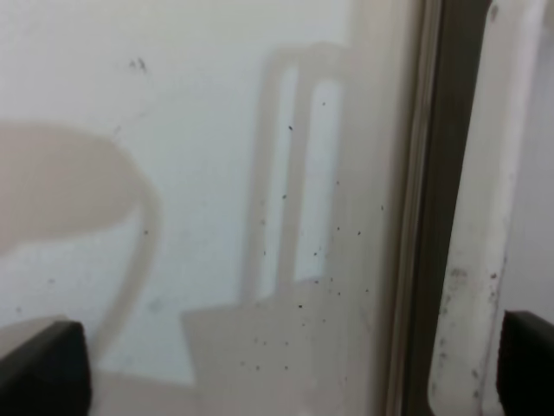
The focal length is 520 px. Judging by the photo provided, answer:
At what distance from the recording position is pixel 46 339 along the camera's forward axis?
0.11 m

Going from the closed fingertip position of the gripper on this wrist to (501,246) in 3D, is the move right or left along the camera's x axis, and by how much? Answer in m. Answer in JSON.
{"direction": "right", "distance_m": 0.043}

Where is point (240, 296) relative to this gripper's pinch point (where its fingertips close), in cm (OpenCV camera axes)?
(-1.4, -0.7, 2.4)

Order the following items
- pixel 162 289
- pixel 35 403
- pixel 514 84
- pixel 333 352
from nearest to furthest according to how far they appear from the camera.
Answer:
pixel 35 403
pixel 514 84
pixel 162 289
pixel 333 352

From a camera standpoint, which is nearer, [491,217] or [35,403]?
[35,403]

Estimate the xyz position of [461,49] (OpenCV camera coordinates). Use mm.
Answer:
(62, -54, 175)

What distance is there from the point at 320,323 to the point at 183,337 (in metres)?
0.04

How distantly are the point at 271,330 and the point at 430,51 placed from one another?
0.10m

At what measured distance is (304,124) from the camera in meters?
0.15

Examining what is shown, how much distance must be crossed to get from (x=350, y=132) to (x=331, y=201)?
22 millimetres

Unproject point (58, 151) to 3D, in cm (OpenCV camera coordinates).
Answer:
(-4.8, -1.3, 11.6)

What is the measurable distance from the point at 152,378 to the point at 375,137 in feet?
0.32

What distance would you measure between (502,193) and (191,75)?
0.08m

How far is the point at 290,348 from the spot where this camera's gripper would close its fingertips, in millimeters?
35

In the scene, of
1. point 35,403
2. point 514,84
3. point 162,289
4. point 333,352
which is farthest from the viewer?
point 333,352

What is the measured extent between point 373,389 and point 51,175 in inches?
4.71

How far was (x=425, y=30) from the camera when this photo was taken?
17.4 centimetres

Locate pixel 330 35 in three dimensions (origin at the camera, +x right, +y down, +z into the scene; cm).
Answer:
(1.6, -5.2, 15.4)

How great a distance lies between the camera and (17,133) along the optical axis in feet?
0.37

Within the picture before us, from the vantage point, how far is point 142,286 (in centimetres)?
12.8

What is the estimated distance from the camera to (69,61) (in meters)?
0.12

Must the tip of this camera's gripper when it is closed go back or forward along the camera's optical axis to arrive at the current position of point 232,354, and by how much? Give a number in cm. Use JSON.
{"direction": "forward", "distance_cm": 2.3}

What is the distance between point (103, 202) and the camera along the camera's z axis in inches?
4.81

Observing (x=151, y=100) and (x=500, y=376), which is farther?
(x=151, y=100)

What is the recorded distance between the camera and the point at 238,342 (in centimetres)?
14.4

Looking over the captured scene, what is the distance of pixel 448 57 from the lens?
0.17 metres

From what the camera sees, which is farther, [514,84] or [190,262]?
[190,262]
